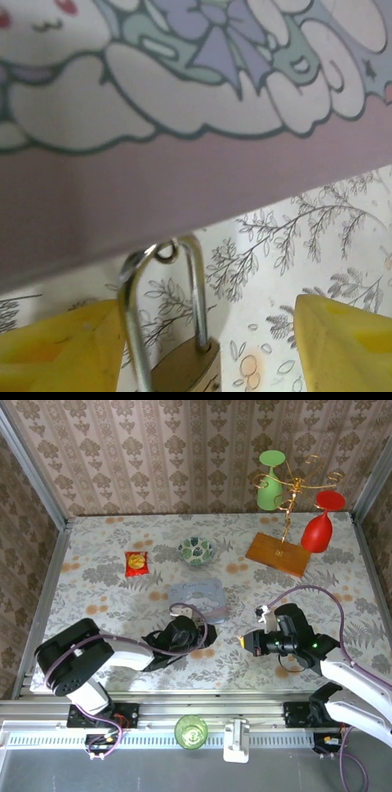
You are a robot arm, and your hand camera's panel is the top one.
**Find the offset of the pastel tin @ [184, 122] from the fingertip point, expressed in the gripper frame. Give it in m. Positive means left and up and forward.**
0.004, 0.063, -0.033

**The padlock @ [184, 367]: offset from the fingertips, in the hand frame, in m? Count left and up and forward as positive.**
0.008, -0.017, -0.005

